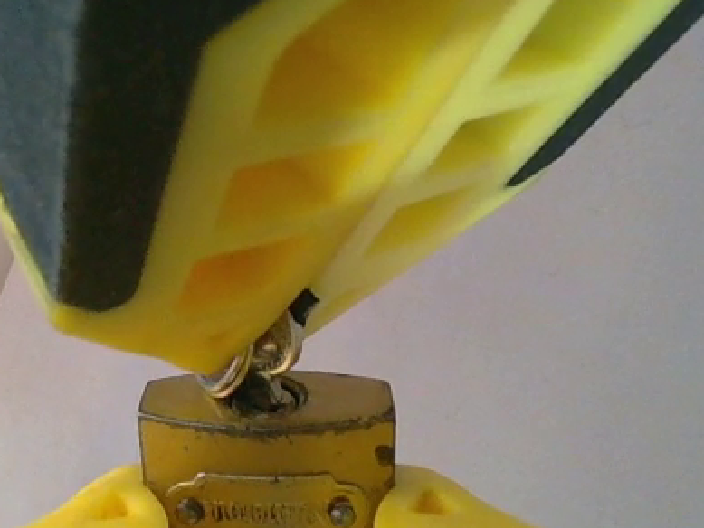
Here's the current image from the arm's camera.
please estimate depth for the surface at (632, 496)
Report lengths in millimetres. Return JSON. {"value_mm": 183}
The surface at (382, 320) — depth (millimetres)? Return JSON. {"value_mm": 249}
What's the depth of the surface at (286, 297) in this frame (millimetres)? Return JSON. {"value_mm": 70}
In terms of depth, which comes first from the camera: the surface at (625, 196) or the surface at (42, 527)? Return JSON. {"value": "surface at (42, 527)"}
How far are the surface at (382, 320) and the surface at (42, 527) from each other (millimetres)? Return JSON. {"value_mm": 181}
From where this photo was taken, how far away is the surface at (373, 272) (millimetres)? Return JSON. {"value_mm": 74}
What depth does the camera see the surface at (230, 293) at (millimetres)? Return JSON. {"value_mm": 63}
